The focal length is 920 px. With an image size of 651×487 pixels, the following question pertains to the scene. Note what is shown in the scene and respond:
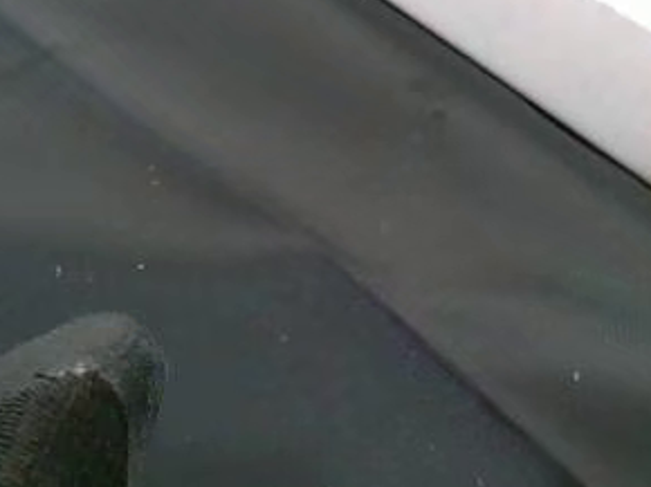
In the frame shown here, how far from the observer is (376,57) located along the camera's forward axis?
21.2 cm

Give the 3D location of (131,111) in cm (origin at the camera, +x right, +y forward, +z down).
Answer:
(-4.2, 20.3, -2.9)

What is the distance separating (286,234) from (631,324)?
0.068 m

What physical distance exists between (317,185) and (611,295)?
63 millimetres

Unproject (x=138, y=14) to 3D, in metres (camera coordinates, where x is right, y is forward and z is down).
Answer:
(-0.046, 0.228, -0.056)

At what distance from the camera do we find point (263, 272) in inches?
6.92

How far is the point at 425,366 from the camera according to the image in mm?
161

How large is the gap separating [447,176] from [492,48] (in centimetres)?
3.6

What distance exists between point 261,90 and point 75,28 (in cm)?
5.1

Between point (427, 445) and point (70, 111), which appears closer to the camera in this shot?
point (427, 445)

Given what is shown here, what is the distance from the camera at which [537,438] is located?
0.150 meters

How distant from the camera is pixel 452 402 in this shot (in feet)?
0.510

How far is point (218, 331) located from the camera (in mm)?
167

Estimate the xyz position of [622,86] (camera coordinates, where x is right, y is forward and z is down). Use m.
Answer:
(0.059, 0.179, -0.031)

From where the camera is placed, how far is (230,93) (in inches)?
8.18

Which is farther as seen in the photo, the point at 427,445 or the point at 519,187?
the point at 519,187

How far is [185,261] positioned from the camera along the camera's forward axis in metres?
0.178

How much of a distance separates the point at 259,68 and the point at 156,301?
68 mm

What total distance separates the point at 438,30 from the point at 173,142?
68mm

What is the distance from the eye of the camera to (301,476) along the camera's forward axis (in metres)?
0.147
